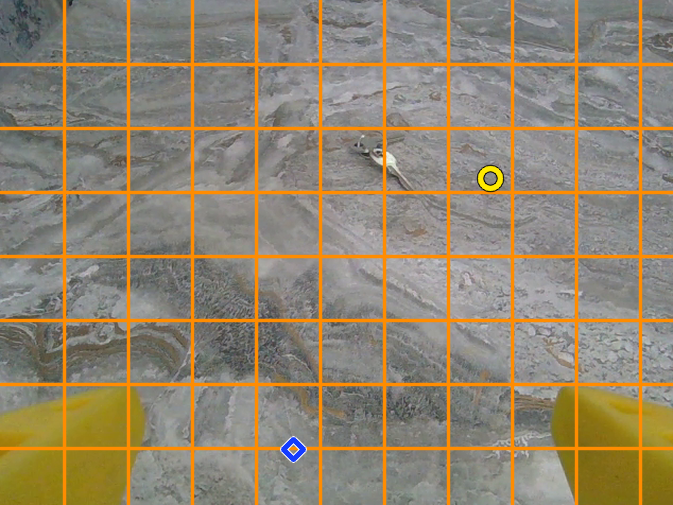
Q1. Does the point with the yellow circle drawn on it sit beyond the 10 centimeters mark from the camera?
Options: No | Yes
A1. Yes

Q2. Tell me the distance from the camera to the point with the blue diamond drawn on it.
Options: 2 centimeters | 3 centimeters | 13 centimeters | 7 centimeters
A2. 13 centimeters

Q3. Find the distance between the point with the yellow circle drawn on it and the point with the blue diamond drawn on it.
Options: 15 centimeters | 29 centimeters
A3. 15 centimeters

